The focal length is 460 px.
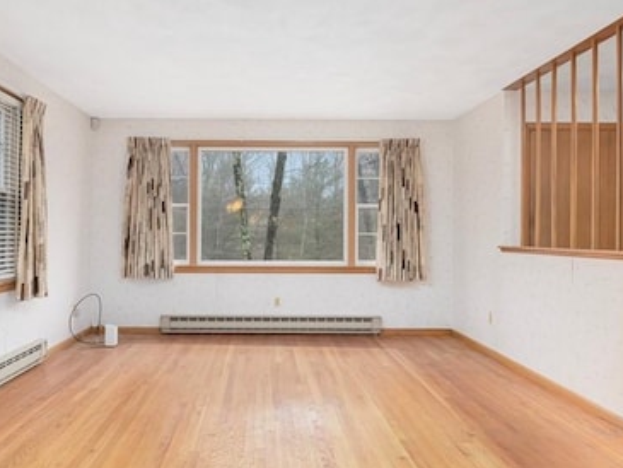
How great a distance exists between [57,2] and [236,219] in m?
3.10

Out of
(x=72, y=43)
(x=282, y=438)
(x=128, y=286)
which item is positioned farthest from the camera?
(x=128, y=286)

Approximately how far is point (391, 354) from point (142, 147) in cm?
345

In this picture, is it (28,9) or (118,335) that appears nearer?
(28,9)

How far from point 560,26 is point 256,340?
3.71m

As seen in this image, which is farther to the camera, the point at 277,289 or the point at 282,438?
the point at 277,289

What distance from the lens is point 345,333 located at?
5.24m

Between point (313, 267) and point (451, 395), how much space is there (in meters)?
2.29

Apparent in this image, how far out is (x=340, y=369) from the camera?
12.9 feet

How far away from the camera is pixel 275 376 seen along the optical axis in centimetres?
366

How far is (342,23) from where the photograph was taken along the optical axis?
286 centimetres

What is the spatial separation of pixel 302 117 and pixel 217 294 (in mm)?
2210

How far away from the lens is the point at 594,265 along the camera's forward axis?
3.18 m

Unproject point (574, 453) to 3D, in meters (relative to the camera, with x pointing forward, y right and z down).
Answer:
(2.54, 1.35, 1.14)

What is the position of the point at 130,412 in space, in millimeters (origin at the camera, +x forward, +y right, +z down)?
(2807, -1157, 1130)

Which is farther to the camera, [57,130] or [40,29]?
[57,130]

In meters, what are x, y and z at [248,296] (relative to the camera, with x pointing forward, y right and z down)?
(5.21, -0.75, 0.71)

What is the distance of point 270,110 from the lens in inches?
189

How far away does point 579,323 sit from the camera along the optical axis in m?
3.31

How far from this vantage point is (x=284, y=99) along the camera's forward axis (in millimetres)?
4445

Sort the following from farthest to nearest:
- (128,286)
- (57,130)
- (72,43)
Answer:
(128,286) → (57,130) → (72,43)

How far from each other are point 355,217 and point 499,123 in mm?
1758

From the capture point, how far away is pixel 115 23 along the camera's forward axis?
9.03 feet
